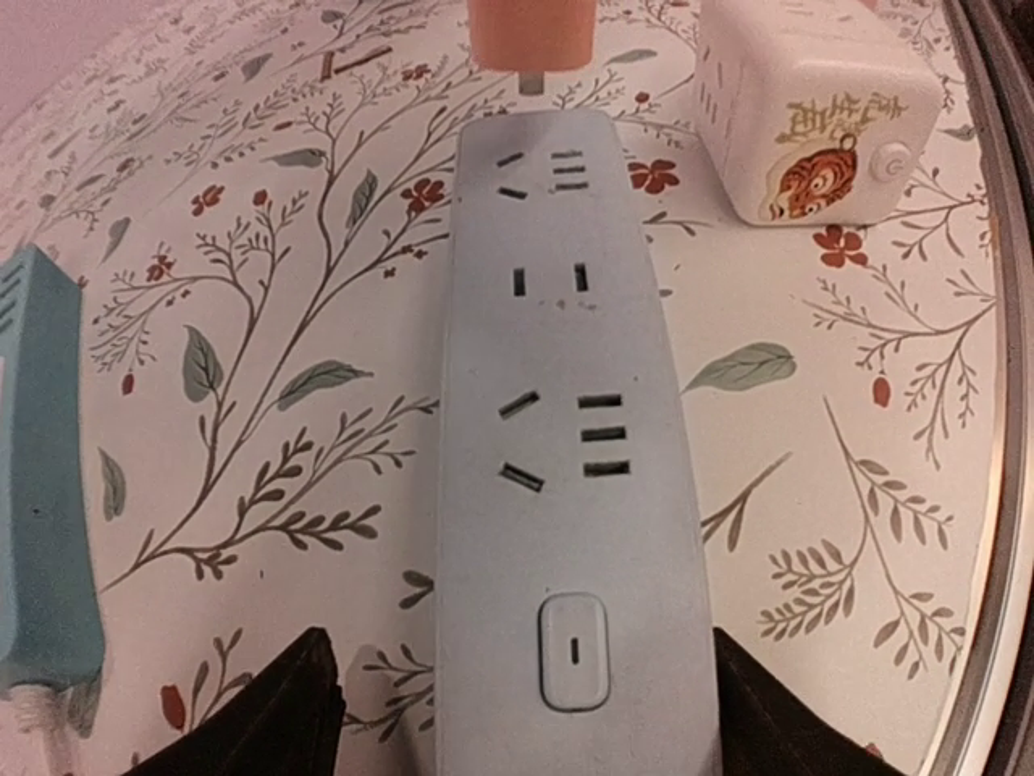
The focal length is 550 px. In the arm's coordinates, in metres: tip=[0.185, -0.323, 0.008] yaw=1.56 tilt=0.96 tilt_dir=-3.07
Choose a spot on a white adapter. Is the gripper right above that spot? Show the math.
White adapter: at (575, 666)
Going straight down, the gripper lands at: (514, 664)
Error right in the picture ≈ 0.011 m
Error up in the picture ≈ -0.001 m
Picture right, in the arm's axes = (cos(yaw), sin(yaw)) = (cos(1.56), sin(1.56)) = (0.011, 1.000)
Picture up, in the arm's axes = (-sin(yaw), cos(yaw)) = (-1.000, 0.011)
Move = error right · picture right + error up · picture up = 0.011 · (0.011, 1.000) + (-0.001) · (-1.000, 0.011) = (0.001, 0.011) m
New position = tip + move = (0.185, -0.323) + (0.001, 0.011) = (0.186, -0.312) m
Length of the move = √(0.001² + 0.011²) = 0.011 m
Lined up (within 0.02 m)? 0.011 < 0.02, so yes
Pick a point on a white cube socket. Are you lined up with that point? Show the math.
White cube socket: at (816, 105)
Going straight down, the gripper lands at: (514, 664)
Error right in the picture ≈ 0.077 m
Error up in the picture ≈ 0.110 m
Picture right, in the arm's axes = (cos(yaw), sin(yaw)) = (cos(1.56), sin(1.56)) = (0.011, 1.000)
Picture up, in the arm's axes = (-sin(yaw), cos(yaw)) = (-1.000, 0.011)
Move = error right · picture right + error up · picture up = 0.077 · (0.011, 1.000) + 0.110 · (-1.000, 0.011) = (-0.109, 0.078) m
New position = tip + move = (0.185, -0.323) + (-0.109, 0.078) = (0.076, -0.245) m
Length of the move = √((-0.109)² + 0.078²) = 0.134 m
Lined up (within 0.02 m)? 0.134 ≥ 0.02, so no
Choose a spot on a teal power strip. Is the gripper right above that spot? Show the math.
Teal power strip: at (62, 629)
Going straight down, the gripper lands at: (514, 664)
Error right in the picture ≈ -0.114 m
Error up in the picture ≈ -0.008 m, ignoring height (the point only appears above the landing spot because of the viewpoint)
Picture right, in the arm's axes = (cos(yaw), sin(yaw)) = (cos(1.56), sin(1.56)) = (0.011, 1.000)
Picture up, in the arm's axes = (-sin(yaw), cos(yaw)) = (-1.000, 0.011)
Move = error right · picture right + error up · picture up = -0.114 · (0.011, 1.000) + (-0.008) · (-1.000, 0.011) = (0.007, -0.114) m
New position = tip + move = (0.185, -0.323) + (0.007, -0.114) = (0.192, -0.437) m
Length of the move = √(0.007² + (-0.114)²) = 0.114 m
Lined up (within 0.02 m)? 0.114 ≥ 0.02, so no
